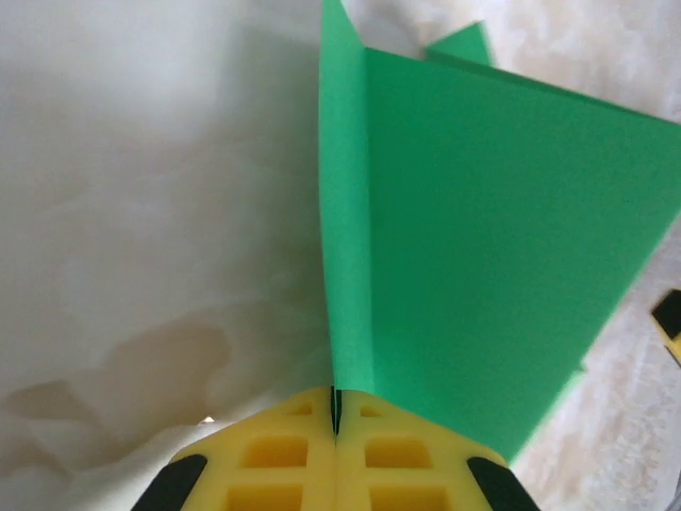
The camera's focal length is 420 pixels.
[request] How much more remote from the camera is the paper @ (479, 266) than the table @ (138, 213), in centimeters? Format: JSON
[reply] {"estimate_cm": 2.5}
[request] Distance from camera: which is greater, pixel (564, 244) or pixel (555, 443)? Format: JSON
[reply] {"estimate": "pixel (555, 443)"}
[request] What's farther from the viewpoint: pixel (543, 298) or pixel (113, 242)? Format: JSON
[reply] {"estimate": "pixel (543, 298)"}
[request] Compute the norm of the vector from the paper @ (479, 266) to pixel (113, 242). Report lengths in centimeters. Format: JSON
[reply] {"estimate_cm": 8.1}
